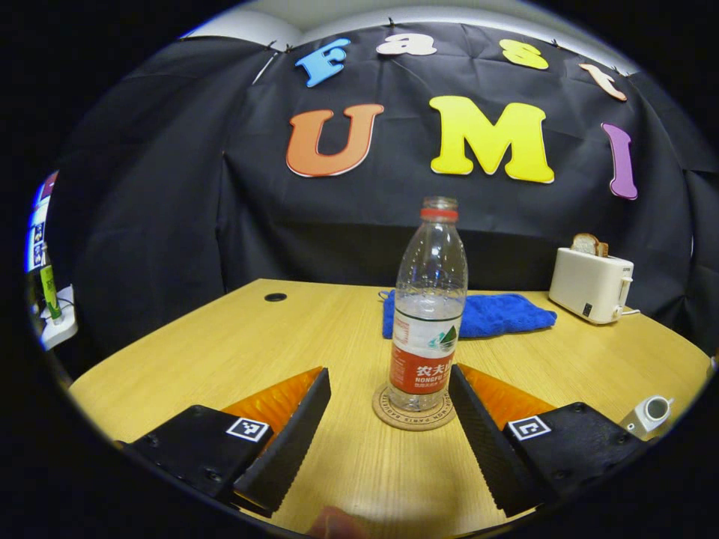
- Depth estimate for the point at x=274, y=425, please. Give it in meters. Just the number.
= 0.078
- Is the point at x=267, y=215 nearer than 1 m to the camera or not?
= yes
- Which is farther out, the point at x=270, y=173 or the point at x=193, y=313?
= point at x=270, y=173
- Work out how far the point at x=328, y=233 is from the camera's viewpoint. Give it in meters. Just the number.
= 0.632
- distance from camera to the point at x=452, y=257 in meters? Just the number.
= 0.156
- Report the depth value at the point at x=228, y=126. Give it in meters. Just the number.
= 0.637
